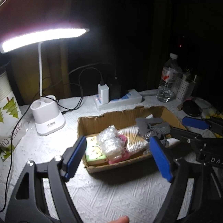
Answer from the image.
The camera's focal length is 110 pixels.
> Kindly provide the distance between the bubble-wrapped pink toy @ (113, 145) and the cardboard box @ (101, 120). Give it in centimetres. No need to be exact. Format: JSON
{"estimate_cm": 9}
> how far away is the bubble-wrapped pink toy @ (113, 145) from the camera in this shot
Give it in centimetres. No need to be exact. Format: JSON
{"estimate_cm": 19}
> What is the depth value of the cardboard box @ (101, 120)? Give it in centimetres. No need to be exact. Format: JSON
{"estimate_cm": 27}
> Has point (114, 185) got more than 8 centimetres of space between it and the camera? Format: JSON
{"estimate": true}
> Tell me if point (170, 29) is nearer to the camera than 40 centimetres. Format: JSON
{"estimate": false}
